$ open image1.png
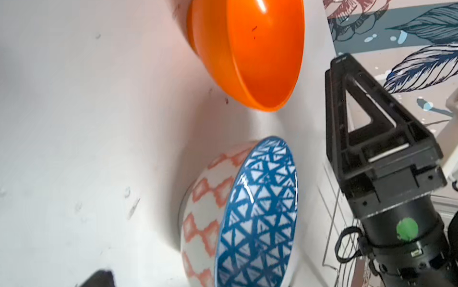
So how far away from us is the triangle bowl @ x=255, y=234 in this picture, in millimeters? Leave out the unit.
277
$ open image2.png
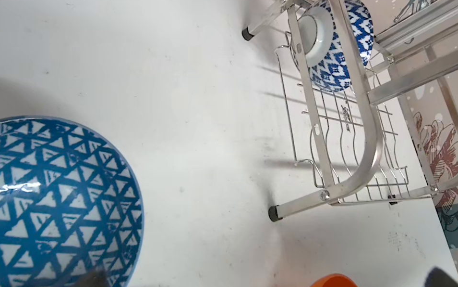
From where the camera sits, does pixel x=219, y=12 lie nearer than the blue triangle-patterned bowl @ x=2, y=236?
No
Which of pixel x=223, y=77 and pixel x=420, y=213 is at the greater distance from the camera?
pixel x=420, y=213
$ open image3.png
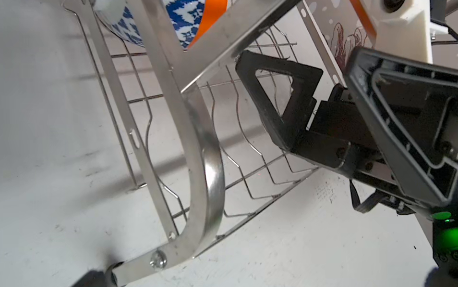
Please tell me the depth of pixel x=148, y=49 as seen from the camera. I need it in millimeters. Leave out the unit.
158
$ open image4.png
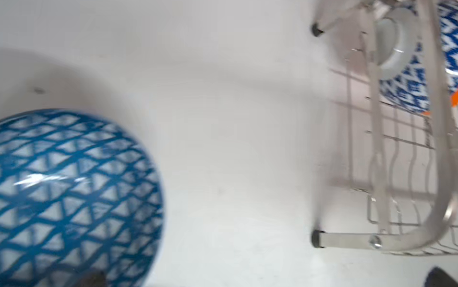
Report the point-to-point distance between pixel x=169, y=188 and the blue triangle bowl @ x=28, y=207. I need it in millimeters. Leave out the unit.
94
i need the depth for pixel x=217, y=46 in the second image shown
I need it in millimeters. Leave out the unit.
402
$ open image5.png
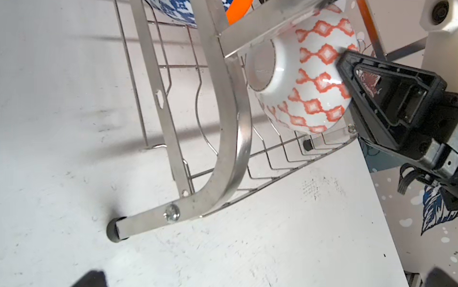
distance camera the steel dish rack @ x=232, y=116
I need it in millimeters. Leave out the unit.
159
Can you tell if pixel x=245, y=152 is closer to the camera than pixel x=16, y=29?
Yes
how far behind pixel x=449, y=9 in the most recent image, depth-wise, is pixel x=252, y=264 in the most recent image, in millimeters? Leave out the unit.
116
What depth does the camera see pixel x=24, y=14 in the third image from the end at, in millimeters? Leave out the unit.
273
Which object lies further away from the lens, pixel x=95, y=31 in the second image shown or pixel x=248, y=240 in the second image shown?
pixel x=248, y=240 in the second image shown
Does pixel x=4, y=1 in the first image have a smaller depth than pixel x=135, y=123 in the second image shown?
Yes
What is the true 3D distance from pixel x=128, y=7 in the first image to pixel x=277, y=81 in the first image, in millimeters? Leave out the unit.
117
